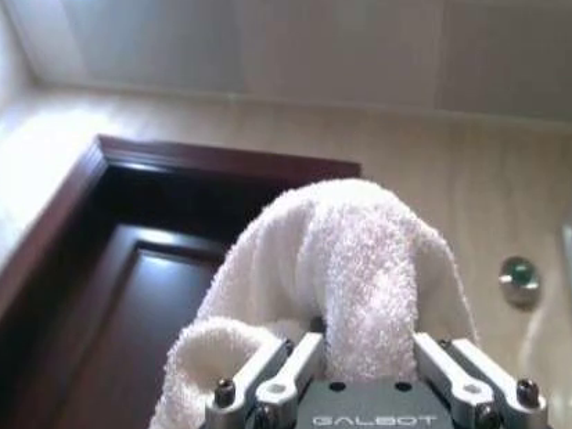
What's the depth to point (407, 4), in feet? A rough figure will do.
Approximately 4 ft.
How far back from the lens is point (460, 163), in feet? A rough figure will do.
Approximately 4 ft.
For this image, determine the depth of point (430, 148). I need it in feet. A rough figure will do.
Approximately 4 ft.
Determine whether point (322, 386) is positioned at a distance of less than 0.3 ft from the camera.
No.
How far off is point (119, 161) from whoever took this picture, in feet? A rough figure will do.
Approximately 4 ft.
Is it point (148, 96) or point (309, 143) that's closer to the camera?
Point (309, 143).
